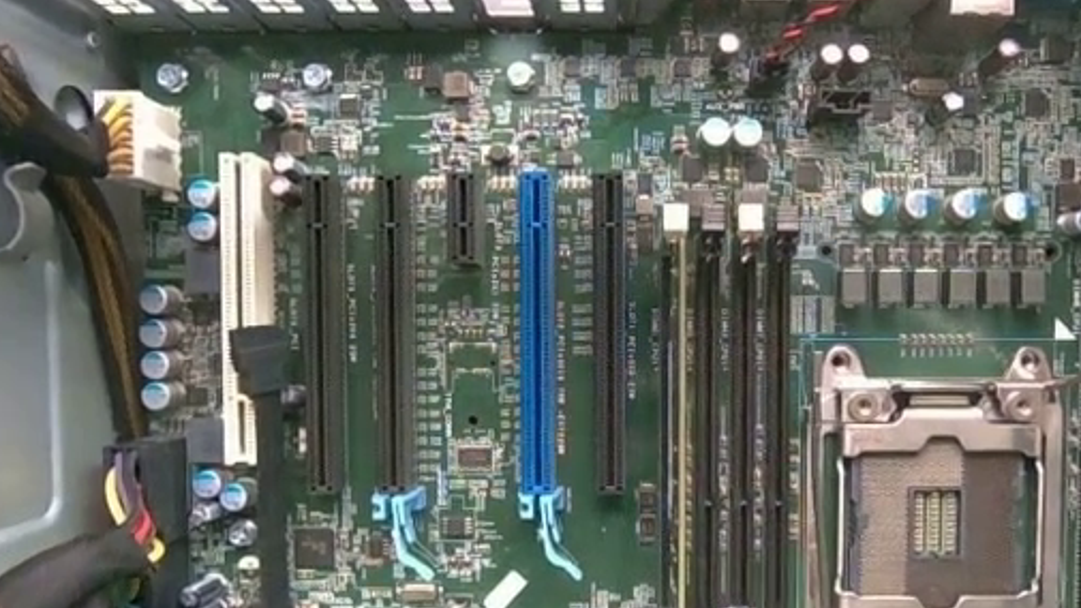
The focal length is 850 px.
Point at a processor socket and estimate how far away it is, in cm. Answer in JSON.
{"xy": [932, 493], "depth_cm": 25.2}
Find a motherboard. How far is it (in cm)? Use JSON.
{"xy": [838, 236], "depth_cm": 25.1}
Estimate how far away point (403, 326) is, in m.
0.244
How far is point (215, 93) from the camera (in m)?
0.247
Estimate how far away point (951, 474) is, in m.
0.251
